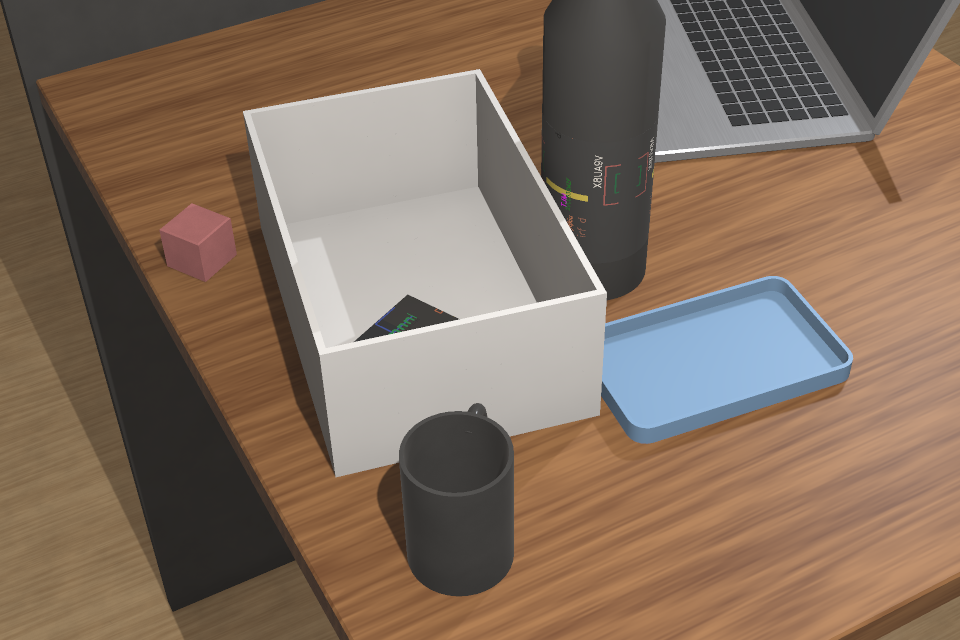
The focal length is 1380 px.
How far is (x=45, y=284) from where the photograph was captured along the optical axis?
2.50 meters

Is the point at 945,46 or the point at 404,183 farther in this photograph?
the point at 945,46

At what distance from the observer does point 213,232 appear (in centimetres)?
112.9

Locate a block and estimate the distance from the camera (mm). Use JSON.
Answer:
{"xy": [198, 242], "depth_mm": 1118}

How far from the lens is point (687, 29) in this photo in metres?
1.41

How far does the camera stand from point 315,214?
1.20 meters

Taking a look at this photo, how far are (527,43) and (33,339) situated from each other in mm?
1319

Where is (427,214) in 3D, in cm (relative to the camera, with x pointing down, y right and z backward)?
(-9.2, -4.6, -120.2)

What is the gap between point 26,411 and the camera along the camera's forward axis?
226.8 cm

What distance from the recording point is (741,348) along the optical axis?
42.13 inches

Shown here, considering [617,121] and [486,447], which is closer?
[486,447]

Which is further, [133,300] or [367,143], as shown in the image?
[133,300]

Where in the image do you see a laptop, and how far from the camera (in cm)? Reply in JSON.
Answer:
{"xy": [787, 71], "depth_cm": 134.4}

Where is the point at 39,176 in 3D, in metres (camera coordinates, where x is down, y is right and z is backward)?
(-0.286, -0.876, -2.752)

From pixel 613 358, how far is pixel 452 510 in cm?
26.3

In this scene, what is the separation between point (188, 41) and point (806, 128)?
2.074 feet

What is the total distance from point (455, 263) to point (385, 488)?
0.25 meters

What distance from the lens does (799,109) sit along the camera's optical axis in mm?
1295

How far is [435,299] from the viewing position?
1119 millimetres
